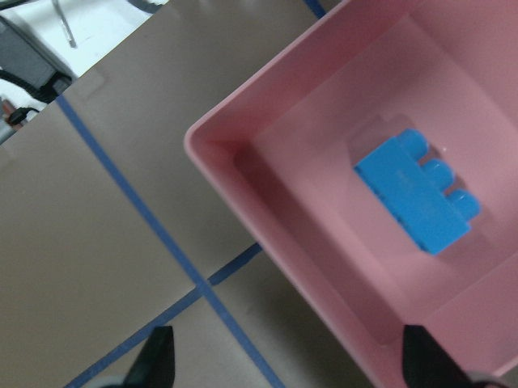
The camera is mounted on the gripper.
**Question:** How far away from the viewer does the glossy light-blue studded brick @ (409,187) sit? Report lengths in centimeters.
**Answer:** About 29.5 centimeters.

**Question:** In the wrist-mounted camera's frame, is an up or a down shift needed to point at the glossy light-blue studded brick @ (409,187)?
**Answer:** Move up in the image.

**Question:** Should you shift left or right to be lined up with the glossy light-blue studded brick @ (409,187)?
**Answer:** Easy: right.

